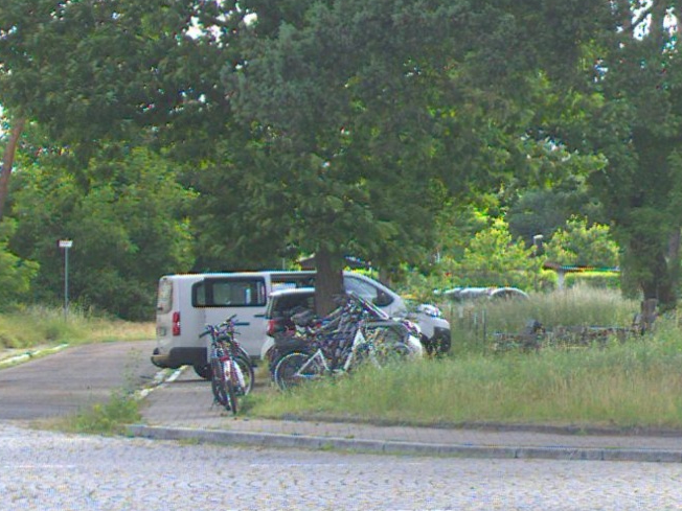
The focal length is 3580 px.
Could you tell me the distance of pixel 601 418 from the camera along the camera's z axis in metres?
35.0

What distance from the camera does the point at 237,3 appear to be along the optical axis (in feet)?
169

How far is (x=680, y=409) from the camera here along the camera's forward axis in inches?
1366

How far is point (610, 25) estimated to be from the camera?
122 feet

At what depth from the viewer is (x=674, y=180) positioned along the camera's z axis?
76344 millimetres

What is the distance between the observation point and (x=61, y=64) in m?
52.4

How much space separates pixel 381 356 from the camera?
151 feet

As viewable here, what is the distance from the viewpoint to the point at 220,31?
171 feet

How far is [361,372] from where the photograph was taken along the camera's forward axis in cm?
4053
